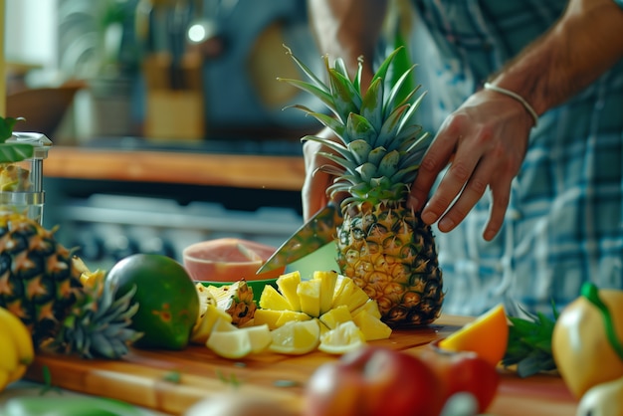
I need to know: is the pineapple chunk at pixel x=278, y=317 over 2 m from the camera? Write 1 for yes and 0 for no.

0

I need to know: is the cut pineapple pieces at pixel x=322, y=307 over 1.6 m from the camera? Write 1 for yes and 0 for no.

0

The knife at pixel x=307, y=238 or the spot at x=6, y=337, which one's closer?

spot at x=6, y=337

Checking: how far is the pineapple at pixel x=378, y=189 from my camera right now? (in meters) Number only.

1.32

